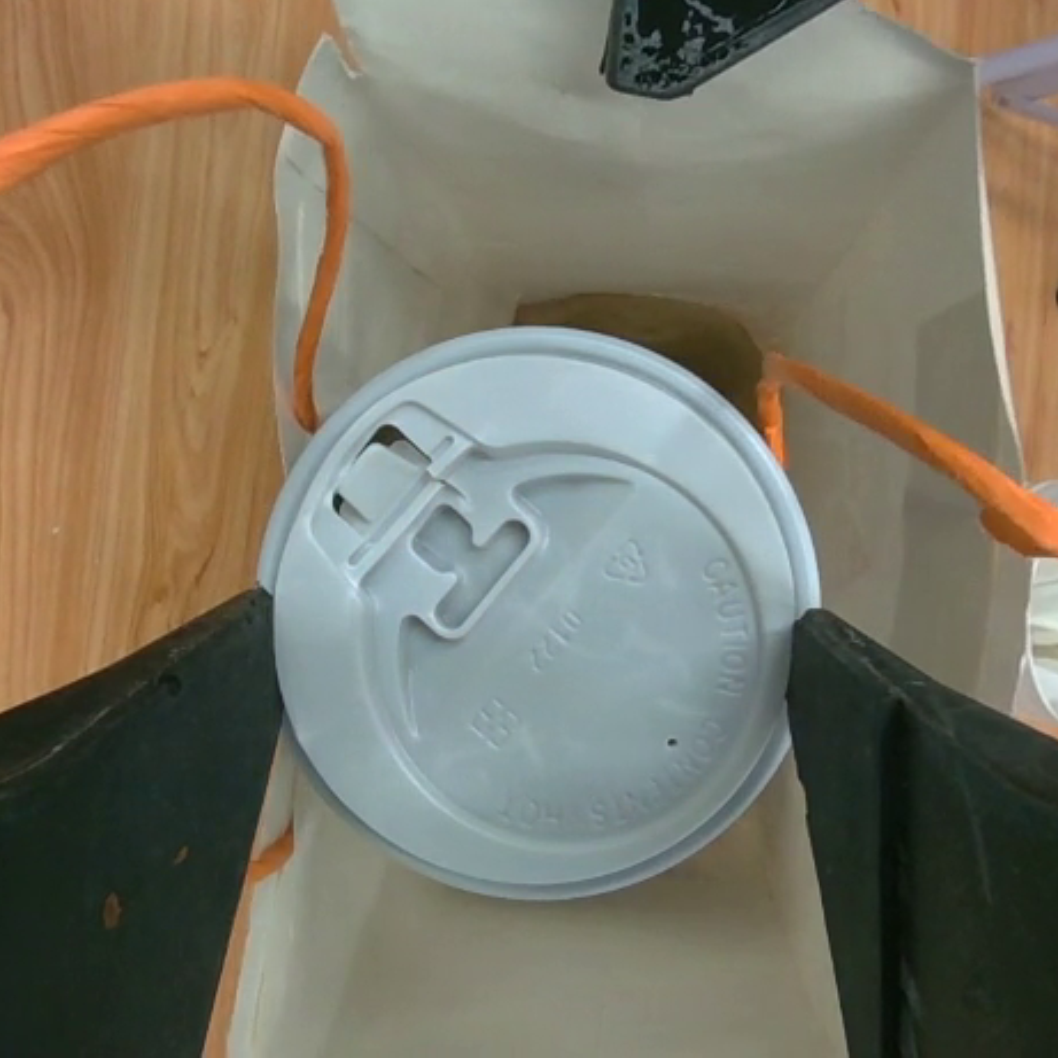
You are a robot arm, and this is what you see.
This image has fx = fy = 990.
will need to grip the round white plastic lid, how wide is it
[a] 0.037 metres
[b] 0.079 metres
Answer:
b
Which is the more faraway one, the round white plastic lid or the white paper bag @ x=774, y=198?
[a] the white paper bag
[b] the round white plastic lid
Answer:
a
